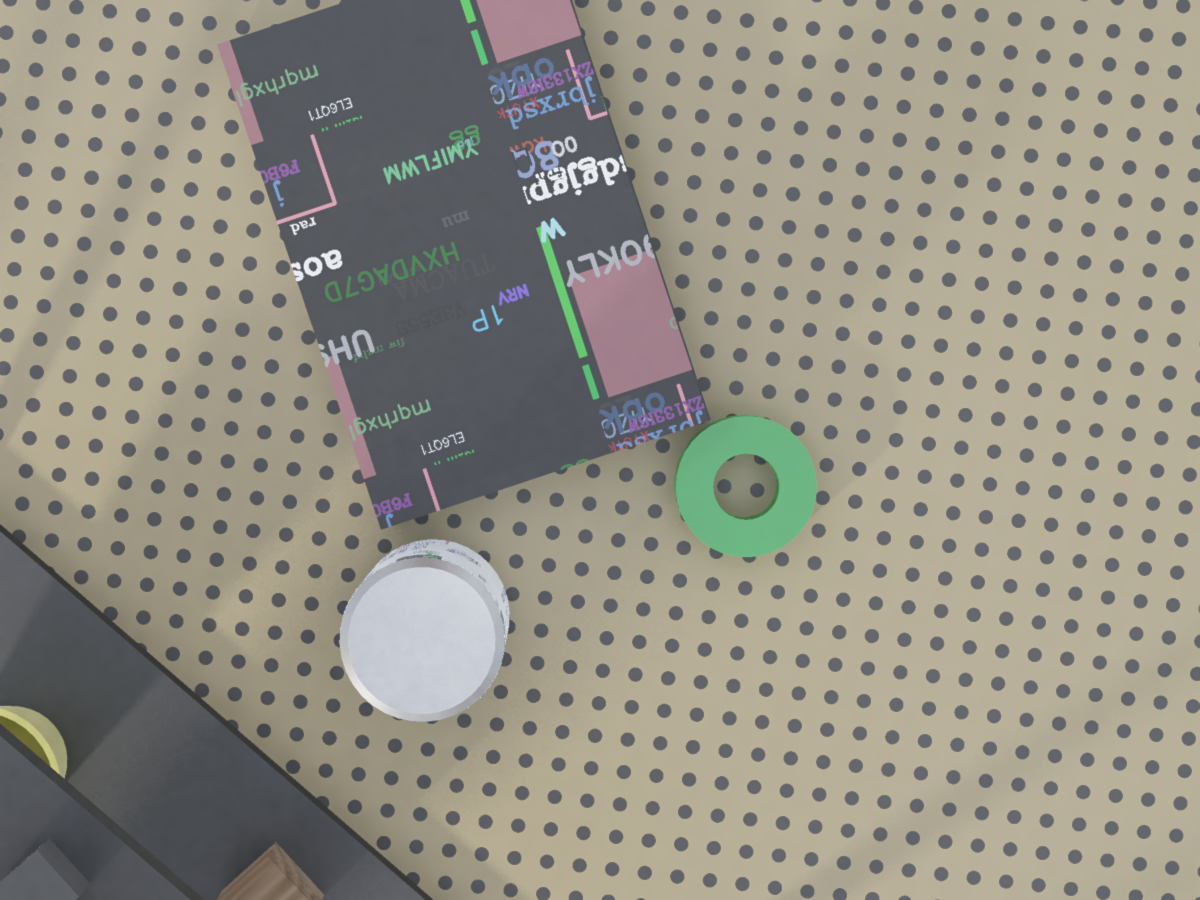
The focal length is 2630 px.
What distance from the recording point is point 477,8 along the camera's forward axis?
48.84 inches

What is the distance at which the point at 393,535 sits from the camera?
1285mm

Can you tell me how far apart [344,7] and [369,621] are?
0.293 metres

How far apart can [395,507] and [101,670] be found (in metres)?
0.165

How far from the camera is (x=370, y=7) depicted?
124.0cm

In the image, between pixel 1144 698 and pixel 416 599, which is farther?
pixel 1144 698

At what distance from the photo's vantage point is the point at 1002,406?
128.6 cm

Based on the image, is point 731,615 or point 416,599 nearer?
point 416,599

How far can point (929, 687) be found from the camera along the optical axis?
1.292 meters

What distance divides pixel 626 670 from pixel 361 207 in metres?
0.260

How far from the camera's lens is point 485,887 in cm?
129.3

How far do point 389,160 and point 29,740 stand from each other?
329mm

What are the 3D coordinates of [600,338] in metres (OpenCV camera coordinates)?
(0.000, -0.053, 1.248)

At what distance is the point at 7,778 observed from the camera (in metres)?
0.981

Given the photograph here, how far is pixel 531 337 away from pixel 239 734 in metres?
0.242

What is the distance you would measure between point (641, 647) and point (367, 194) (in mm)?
257

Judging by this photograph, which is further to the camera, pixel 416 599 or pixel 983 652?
pixel 983 652

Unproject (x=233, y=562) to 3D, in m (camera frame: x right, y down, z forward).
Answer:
(-0.179, 0.055, 1.284)

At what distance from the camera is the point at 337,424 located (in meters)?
1.282

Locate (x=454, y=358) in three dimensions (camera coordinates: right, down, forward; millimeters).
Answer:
(-69, -43, 1248)

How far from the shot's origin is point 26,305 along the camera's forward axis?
127.7 centimetres
